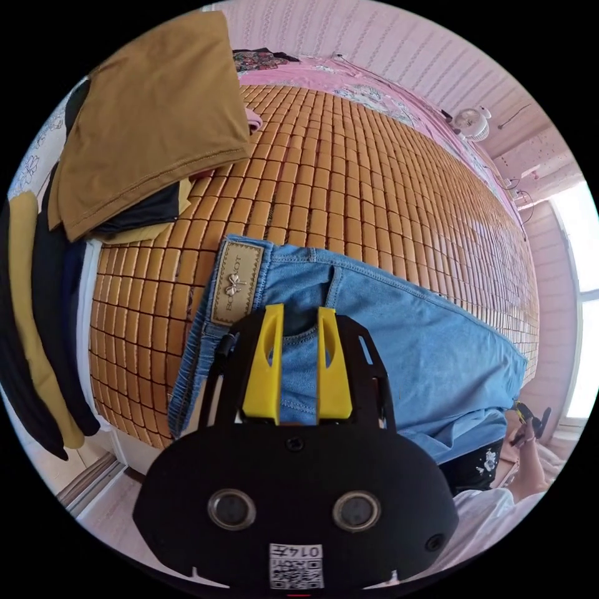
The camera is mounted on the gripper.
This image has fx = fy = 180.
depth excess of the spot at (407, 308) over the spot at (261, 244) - 3.4 cm
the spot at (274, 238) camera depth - 17.1 cm
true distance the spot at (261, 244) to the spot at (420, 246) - 21.7 cm
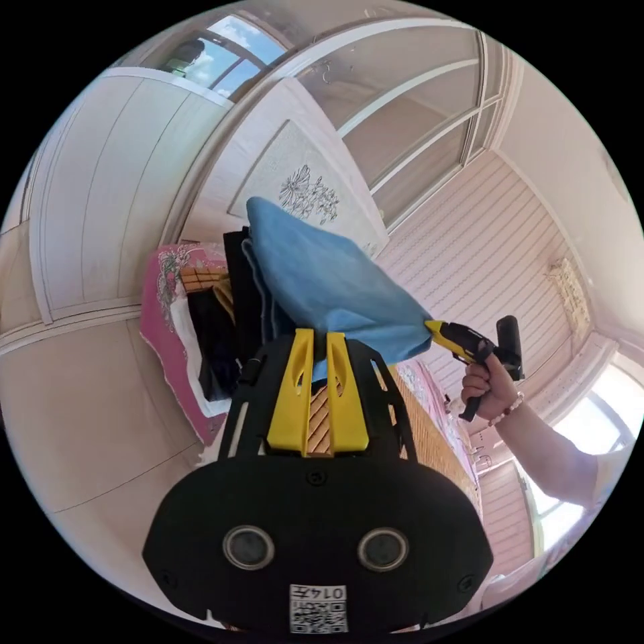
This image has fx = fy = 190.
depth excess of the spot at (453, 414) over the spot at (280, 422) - 107.1 cm
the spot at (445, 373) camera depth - 171.8 cm
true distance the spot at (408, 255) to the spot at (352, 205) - 115.1 cm
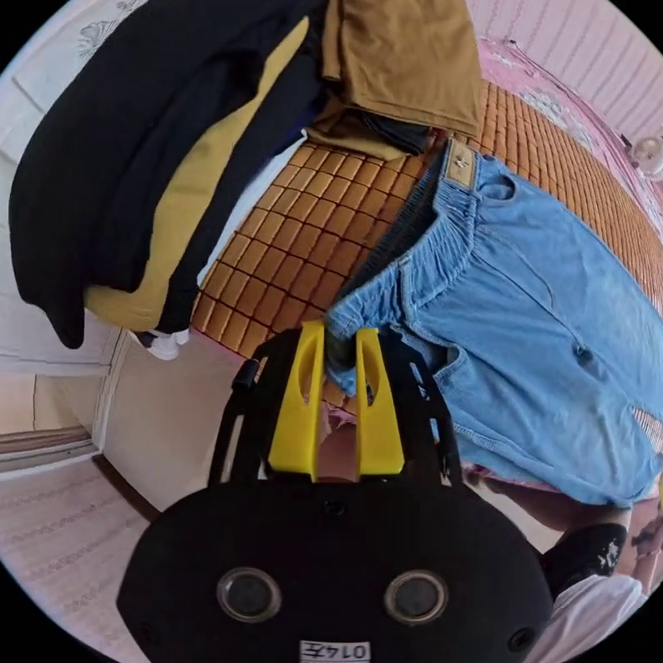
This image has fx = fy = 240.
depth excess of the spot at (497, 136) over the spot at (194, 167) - 12.3 cm
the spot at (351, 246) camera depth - 21.2 cm
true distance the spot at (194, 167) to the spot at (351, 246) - 14.8 cm
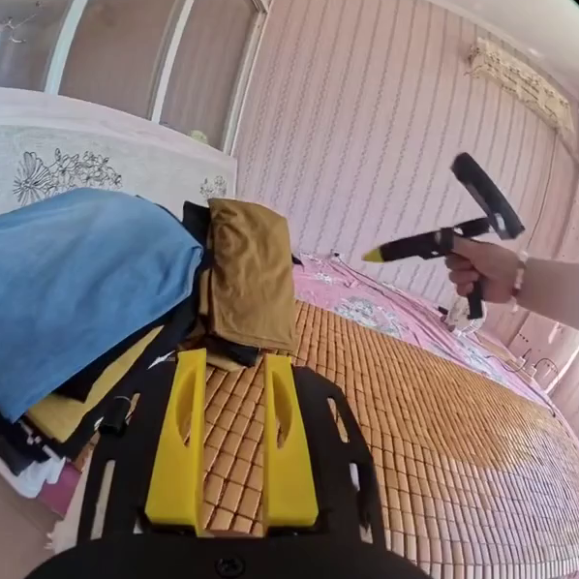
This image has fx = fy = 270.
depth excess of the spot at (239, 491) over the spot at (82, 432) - 4.7 cm
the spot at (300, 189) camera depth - 181.9 cm
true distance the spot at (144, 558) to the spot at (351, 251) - 192.0 cm
